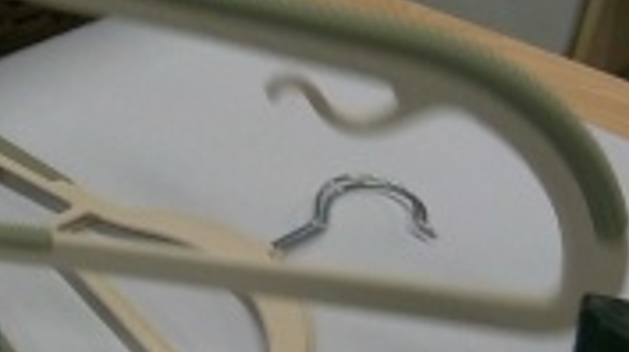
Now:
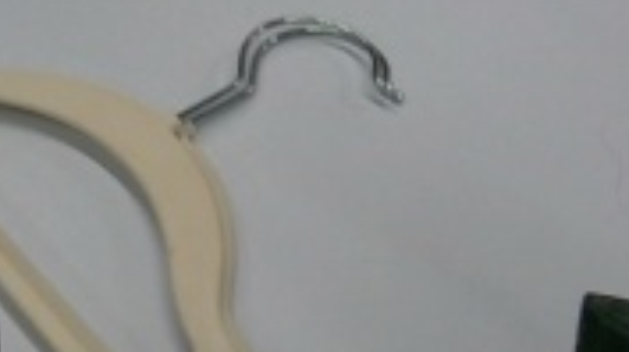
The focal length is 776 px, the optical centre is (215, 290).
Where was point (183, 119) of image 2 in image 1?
[275, 246]
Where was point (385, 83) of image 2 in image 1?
[424, 223]
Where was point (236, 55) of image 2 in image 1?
[312, 201]
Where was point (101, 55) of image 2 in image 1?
[213, 198]
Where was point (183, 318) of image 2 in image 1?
out of view
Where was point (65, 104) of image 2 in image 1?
[189, 233]
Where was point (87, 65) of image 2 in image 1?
[203, 206]
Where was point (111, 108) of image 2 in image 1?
[223, 237]
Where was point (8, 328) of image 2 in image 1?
out of view
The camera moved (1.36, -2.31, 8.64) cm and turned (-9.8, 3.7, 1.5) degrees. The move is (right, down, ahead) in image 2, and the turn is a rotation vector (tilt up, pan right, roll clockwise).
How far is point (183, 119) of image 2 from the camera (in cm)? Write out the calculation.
Same point in image 1: (275, 246)
Lens distortion: small
Corrected for the turn = (275, 246) rotated by (9.8, -3.7, -1.5) degrees = (223, 110)
Shift in x = 223 - 183 = 40 px
Pixels from centre = 223 - 215 = 8 px
Depth = (focal length * move right - pixels from centre * move ahead) / shift = (776 * 1.36 - 8 * 8.64) / 40 = (1055.36 - 69.12) / 40 = 986.24 / 40 = 24.7 cm
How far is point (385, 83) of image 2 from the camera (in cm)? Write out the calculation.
Same point in image 1: (424, 223)
Lens distortion: small
Corrected for the turn = (424, 223) rotated by (9.8, -3.7, -1.5) degrees = (373, 83)
Shift in x = 373 - 385 = -12 px
Pixels from centre = 373 - 215 = 158 px
Depth = (focal length * move right - pixels from centre * move ahead) / shift = (776 * 1.36 - 158 * 8.64) / (-12) = (1055.36 - 1365.12) / (-12) = -309.76 / (-12) = 25.8 cm
